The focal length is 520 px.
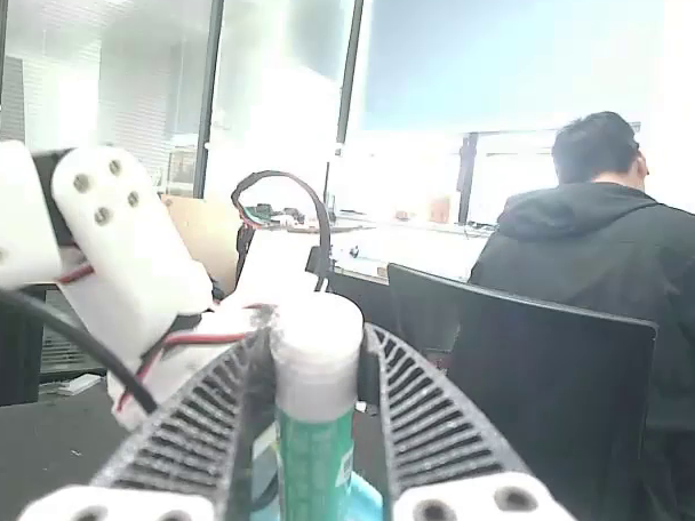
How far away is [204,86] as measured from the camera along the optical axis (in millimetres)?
2755

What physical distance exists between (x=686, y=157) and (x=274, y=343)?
7.603 feet

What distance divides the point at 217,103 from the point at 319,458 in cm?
295.5

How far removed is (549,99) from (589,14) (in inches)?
14.89

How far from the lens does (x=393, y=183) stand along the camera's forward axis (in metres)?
2.903

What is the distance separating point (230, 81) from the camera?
2870 mm

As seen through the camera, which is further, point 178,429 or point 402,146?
point 402,146

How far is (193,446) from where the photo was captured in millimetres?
88

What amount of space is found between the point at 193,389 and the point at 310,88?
10.270ft

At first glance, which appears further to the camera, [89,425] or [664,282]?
[664,282]

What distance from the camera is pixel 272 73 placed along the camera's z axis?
296.4cm

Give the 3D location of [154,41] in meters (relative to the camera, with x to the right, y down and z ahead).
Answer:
(-0.963, -1.096, 2.588)

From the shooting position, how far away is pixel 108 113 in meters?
2.515

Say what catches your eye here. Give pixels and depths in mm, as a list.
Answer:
- green stick (316, 442): 125 mm

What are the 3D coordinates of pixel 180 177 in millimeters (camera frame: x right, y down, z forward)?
(-884, -438, 2736)

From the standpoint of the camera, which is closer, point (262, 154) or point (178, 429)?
point (178, 429)

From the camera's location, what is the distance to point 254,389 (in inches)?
4.31

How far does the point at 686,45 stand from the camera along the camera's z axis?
197.8 cm
